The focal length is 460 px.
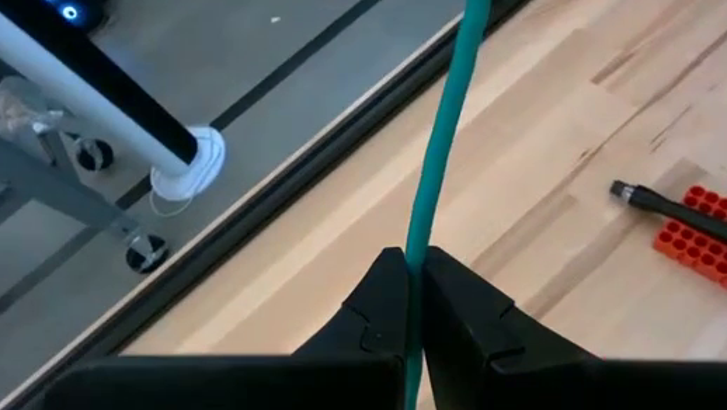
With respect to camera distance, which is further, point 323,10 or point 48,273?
point 323,10

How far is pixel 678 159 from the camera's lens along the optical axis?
0.303 metres

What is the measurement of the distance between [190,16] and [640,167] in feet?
7.159

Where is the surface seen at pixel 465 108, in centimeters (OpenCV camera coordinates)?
(8.5, -8.0, 37.6)

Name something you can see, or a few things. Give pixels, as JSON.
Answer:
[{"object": "green cord", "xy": [451, 122]}]

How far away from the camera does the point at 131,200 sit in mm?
1601

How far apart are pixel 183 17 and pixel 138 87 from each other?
949mm

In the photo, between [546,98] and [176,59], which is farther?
[176,59]

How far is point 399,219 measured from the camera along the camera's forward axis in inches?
13.80

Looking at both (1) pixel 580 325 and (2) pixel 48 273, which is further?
(2) pixel 48 273

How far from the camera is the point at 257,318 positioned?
35.1cm

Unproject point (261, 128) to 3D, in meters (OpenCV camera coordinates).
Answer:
(-0.357, -0.269, 1.589)

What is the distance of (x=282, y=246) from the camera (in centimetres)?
37.2

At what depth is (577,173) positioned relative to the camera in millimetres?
322

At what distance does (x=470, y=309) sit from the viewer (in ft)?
0.237

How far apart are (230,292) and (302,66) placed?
1432 millimetres

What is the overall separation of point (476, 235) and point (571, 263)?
0.212 ft

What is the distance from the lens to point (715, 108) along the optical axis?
0.311 metres
